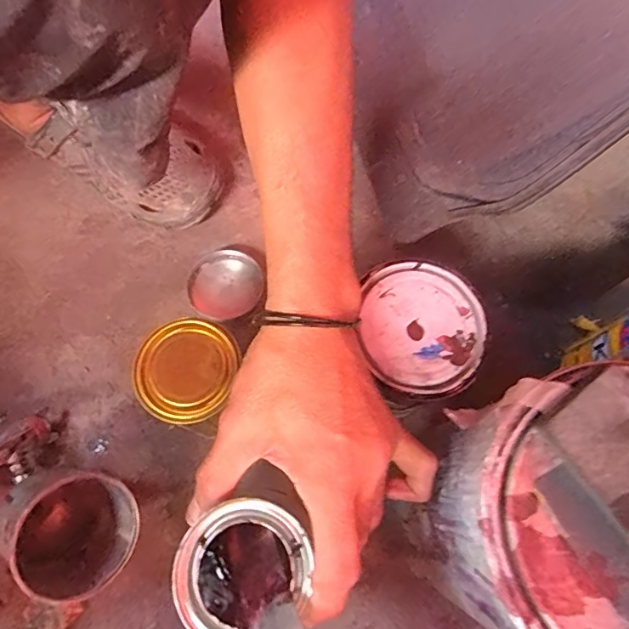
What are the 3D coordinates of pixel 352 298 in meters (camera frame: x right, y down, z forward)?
(0.022, -0.009, 0.280)

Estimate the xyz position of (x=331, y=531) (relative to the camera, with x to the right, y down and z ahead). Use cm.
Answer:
(0.8, 10.4, 23.1)

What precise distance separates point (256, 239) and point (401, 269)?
203 millimetres

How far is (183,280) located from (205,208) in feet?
0.247

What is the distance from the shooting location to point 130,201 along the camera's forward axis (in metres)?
0.479

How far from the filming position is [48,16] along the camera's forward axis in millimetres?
155

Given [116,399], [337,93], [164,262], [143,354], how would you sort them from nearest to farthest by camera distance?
[337,93] < [143,354] < [116,399] < [164,262]

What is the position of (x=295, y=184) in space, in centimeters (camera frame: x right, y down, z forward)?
(-1.0, -7.0, 25.9)

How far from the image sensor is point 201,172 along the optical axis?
479 millimetres

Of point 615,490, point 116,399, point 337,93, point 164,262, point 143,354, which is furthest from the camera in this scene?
point 164,262

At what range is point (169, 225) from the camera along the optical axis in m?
0.496

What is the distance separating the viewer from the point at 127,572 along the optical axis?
39.5 cm

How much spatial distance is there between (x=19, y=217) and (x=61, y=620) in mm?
381

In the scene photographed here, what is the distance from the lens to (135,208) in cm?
48.5

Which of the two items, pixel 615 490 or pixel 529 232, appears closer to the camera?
pixel 615 490

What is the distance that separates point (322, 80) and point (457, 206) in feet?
0.512

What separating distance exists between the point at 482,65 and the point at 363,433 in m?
0.318

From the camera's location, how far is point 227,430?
26.3 cm

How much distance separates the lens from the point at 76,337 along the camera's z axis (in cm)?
46.4

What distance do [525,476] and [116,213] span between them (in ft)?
1.495

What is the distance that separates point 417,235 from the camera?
400 millimetres

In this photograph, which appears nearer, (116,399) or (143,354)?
(143,354)

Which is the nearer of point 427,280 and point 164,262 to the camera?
point 427,280
